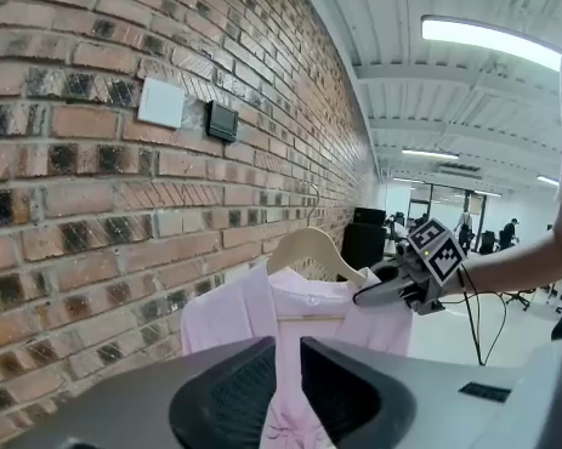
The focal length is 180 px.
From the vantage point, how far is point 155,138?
32.2 centimetres

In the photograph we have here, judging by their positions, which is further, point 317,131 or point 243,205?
point 317,131

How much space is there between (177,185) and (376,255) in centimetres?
205.4

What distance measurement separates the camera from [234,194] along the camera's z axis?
1.759 feet

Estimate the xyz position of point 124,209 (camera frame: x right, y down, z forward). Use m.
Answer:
(-0.293, -0.035, 0.289)

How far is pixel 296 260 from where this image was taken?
0.294 meters

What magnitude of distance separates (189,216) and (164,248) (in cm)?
9.5

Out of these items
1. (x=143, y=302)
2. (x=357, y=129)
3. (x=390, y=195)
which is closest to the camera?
(x=143, y=302)

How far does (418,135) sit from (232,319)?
4.246m

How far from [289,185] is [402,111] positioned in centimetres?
325.7

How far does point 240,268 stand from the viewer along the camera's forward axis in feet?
1.962

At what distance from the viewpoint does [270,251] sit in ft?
2.424

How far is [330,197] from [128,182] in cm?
127.9

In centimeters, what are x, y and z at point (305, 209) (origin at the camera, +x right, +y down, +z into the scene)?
(13.1, -8.4, 99.1)

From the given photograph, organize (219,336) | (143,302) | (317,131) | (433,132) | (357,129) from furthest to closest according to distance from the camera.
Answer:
(433,132) > (357,129) > (317,131) > (143,302) > (219,336)

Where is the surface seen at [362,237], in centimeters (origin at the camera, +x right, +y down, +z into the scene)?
(93.8, 13.5, 199.5)

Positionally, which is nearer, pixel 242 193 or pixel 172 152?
pixel 172 152

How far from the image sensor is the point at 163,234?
0.362 metres

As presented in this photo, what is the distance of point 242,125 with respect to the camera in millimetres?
522

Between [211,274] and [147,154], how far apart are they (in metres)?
0.342

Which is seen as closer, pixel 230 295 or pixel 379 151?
pixel 230 295

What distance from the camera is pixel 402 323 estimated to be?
28.2 centimetres

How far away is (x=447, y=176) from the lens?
3.338 m
